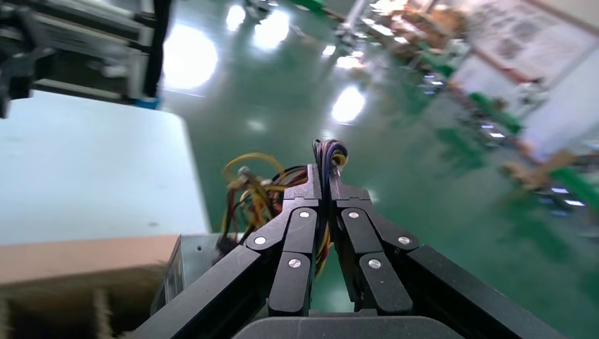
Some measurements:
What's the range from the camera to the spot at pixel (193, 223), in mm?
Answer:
758
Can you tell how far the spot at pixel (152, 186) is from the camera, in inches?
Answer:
30.7
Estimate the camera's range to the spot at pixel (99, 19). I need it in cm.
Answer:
103.7
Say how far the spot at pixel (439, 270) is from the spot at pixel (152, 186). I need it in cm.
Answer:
80.8
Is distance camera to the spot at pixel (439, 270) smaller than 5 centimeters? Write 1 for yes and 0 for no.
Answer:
0
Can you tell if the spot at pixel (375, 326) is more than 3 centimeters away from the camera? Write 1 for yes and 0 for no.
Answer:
1
